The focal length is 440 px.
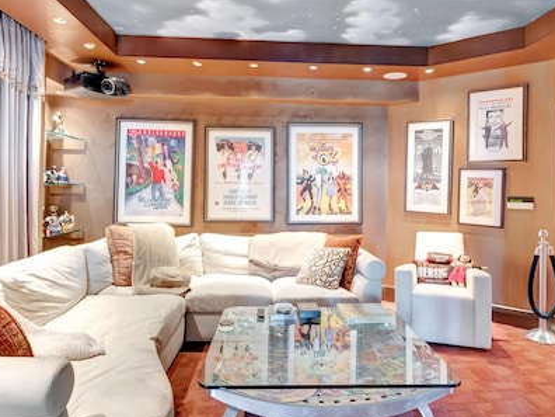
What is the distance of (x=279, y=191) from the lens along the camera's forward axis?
5.08 m

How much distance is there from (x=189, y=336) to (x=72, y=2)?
9.05ft

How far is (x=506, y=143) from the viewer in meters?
4.28

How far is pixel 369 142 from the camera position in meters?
5.11

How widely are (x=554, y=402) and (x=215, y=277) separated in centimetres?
283

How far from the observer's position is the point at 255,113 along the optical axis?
503 cm

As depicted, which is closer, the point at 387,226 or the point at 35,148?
the point at 35,148

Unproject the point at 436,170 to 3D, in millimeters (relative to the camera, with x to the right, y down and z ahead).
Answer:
(1761, -425, 4755)

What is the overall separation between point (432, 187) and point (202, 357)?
9.76ft

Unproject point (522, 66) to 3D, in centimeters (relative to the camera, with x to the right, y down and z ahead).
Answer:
(242, -140, 416)

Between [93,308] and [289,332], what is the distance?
1465 millimetres

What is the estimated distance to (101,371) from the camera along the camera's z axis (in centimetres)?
217

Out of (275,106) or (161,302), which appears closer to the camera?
(161,302)

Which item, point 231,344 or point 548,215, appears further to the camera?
point 548,215

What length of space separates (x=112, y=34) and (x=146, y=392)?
3.33 meters

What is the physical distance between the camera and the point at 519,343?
3.87m

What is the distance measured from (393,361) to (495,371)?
1427 mm

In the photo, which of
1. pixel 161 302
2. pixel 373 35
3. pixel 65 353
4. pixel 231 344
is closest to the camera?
pixel 65 353

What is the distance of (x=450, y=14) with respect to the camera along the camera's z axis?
11.4 ft

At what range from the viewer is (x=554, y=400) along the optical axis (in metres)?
2.82

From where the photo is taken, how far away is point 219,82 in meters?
4.75

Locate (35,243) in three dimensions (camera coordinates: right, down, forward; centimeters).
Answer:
(-209, 29, 390)

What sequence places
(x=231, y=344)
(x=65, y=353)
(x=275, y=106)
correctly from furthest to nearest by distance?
1. (x=275, y=106)
2. (x=231, y=344)
3. (x=65, y=353)
